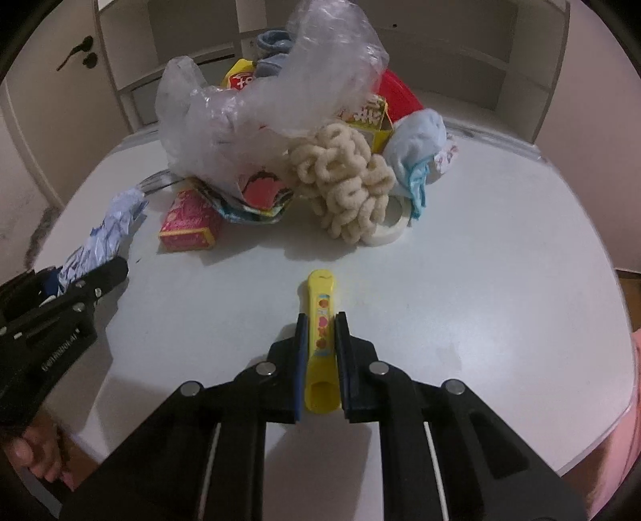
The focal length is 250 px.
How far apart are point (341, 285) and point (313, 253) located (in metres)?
0.029

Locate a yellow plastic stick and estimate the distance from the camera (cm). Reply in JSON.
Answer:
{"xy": [321, 328], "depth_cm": 12.1}

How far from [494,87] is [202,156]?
1.860ft

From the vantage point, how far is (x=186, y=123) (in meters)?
0.127

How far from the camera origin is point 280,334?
0.434ft

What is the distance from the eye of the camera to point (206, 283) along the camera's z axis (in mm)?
150

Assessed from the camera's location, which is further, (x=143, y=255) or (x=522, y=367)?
(x=143, y=255)

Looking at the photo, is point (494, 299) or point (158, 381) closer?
point (158, 381)

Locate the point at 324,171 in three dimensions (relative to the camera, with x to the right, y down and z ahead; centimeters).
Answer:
(0.1, -4.7, 12.1)

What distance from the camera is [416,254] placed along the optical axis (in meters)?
0.160

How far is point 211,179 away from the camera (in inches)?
5.46

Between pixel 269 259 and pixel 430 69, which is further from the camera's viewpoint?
pixel 430 69

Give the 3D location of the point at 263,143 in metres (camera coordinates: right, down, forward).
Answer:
(-0.031, -0.064, 0.118)

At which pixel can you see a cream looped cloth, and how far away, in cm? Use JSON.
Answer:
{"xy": [345, 188], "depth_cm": 12.2}

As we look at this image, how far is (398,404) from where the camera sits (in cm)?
6.1

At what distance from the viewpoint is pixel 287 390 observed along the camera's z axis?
71 millimetres

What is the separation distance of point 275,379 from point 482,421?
0.228 feet

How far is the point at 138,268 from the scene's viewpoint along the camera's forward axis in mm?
158

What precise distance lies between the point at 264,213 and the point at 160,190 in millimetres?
161
